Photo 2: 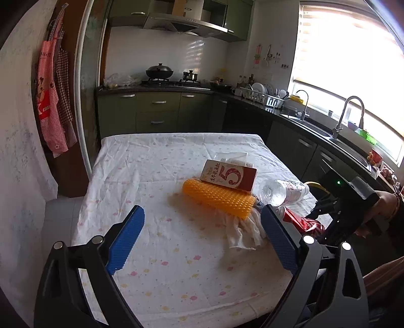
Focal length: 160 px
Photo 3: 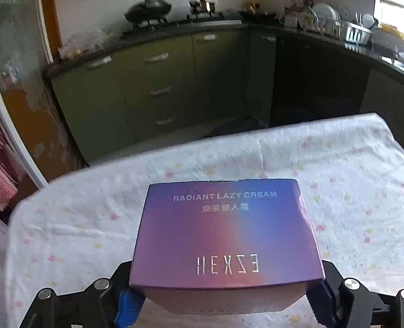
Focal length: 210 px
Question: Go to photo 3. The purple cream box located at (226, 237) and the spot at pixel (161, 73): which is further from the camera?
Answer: spot at pixel (161, 73)

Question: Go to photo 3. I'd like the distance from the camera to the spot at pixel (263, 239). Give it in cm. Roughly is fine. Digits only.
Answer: 8

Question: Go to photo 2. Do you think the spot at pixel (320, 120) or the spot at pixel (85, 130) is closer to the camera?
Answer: spot at pixel (85, 130)

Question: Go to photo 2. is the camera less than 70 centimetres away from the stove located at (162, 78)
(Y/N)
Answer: N

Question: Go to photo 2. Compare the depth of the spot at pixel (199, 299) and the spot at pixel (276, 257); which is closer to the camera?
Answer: spot at pixel (199, 299)

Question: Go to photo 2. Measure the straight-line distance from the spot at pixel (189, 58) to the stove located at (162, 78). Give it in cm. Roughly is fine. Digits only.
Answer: 59

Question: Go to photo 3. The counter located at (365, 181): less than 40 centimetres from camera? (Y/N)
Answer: Y

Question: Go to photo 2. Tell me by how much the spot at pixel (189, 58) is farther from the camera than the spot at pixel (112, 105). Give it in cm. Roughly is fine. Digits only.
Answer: 48

